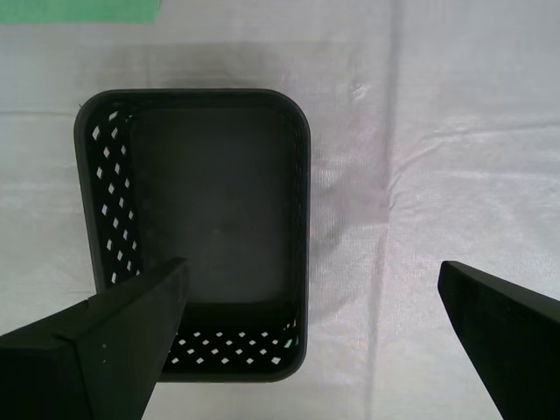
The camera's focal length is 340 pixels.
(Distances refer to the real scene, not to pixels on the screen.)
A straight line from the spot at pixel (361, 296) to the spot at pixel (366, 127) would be 135 millimeters long.
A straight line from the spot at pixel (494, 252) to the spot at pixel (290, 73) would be 213 millimeters long.
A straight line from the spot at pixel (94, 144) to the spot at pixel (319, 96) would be 151 millimeters long.
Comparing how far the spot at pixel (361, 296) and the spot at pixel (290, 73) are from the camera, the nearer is the spot at pixel (290, 73).
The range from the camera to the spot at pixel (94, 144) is 205 millimeters.
